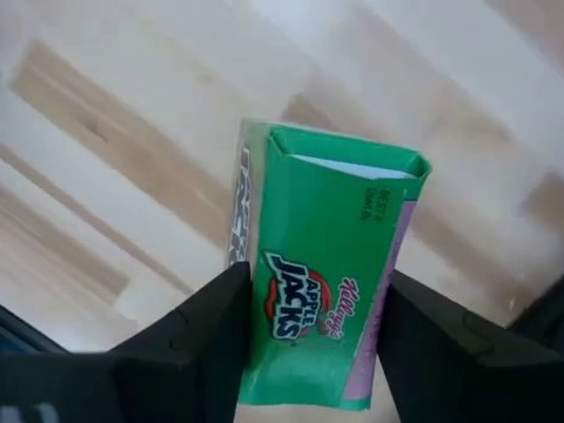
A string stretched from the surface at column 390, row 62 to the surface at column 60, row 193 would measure 23.9 centimeters.
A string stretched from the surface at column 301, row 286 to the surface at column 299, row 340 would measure 1.4 centimeters.
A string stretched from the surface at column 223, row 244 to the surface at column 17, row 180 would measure 15.4 centimeters.
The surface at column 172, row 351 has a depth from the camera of 5.8 centimeters.
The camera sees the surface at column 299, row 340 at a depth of 9.0 centimeters.
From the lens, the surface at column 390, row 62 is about 23.7 centimeters away.
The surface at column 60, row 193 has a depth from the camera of 26.3 centimeters.
